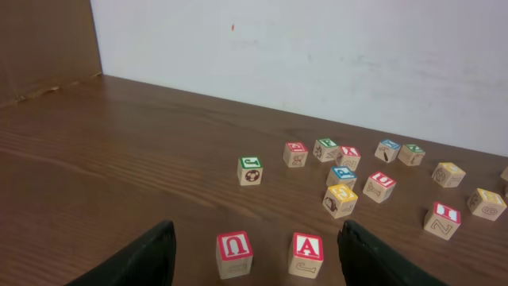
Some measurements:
**For alignment with the block at pixel [305, 255], how should the TCP move sideways and vertically in the tool frame? [millimeters] Return JSON. Use signs: + is left and up.**
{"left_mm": -50, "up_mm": -137}

**how much further does the gripper need to advance to be level with the cube at pixel [486, 202]
[millimeters] Return JSON.**
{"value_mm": 223}

**How deep is the block at pixel [305, 255] relative to the fingertips, in the gripper's pointing direction? [millimeters] Return JSON.**
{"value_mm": 107}

**Please report the left/right offset of the cube at pixel [486, 202] from the gripper. [millimeters] Return JSON. Use signs: + is left.**
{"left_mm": -333}

